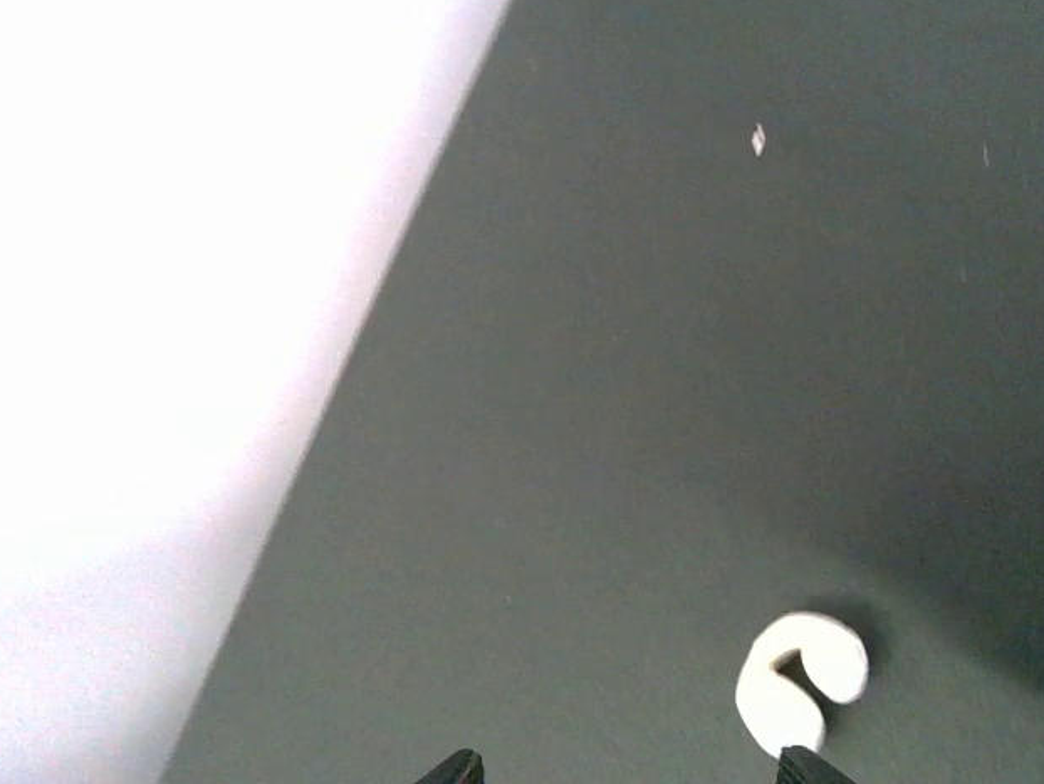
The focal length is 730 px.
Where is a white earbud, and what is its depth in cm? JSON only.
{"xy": [779, 712], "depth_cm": 14.3}
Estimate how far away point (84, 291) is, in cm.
32.0
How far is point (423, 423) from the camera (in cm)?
27.7
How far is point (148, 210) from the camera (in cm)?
32.8
